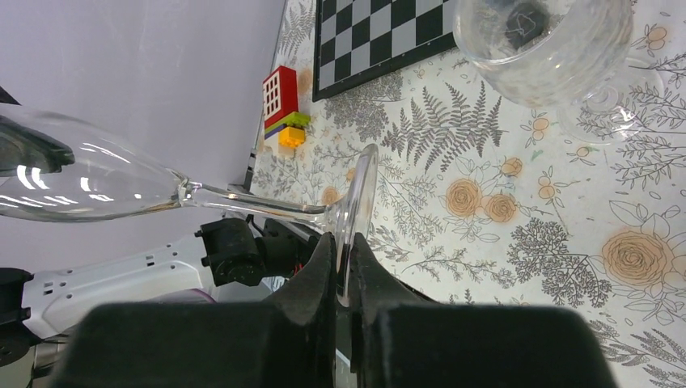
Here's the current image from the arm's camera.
depth from camera for the surface at (195, 174)
Answer in a sentence.
=> It's about 743 millimeters away.
Range to the surface at (137, 334)? Tell me briefly.
=> Around 32 millimeters.
Tell me the distance from the viewpoint to the surface at (456, 123). Tell me briefly.
=> Looks like 371 millimeters.
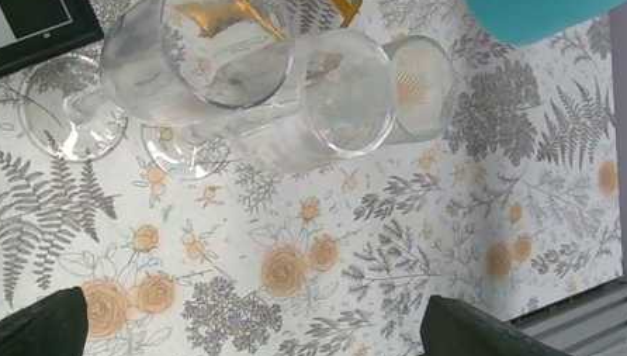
depth from camera for the surface at (321, 149)
Answer in a sentence.
=> It's about 283 millimeters away.
Range to the surface at (52, 90)? Tell me briefly.
=> Around 374 millimeters.
Tell me the distance from the viewpoint to the surface at (338, 193). Tell me briefly.
=> Looks like 507 millimeters.
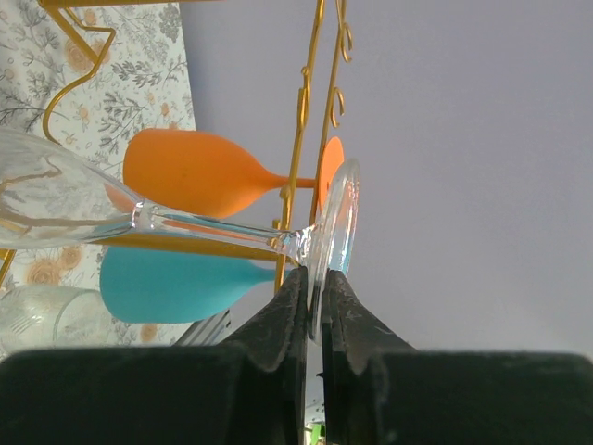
depth from camera for the surface at (301, 171)
Answer in a sentence.
=> It's about 764 millimeters away.
Range to the surface at (327, 248)? Tell me briefly.
=> Around 140 millimeters.
Tell me the distance from the viewpoint to the surface at (56, 199). Tell me briefly.
=> Looks like 163 millimeters.
